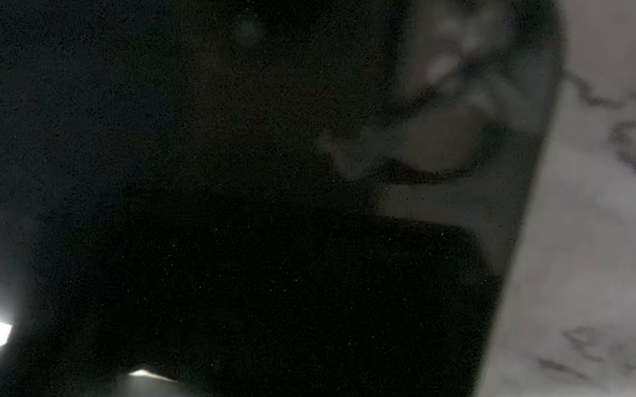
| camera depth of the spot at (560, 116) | 72 mm. |
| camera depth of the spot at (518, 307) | 86 mm. |
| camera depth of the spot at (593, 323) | 88 mm. |
